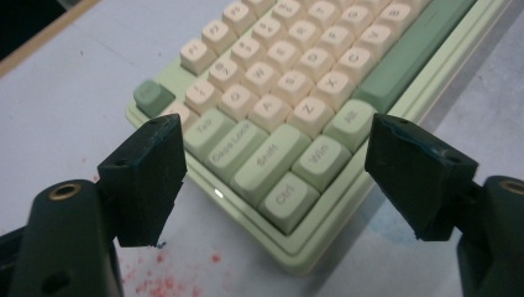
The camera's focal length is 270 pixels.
Between the Ctrl key at (284,207) and the keyboard, which is nearer the lens?

Ctrl key

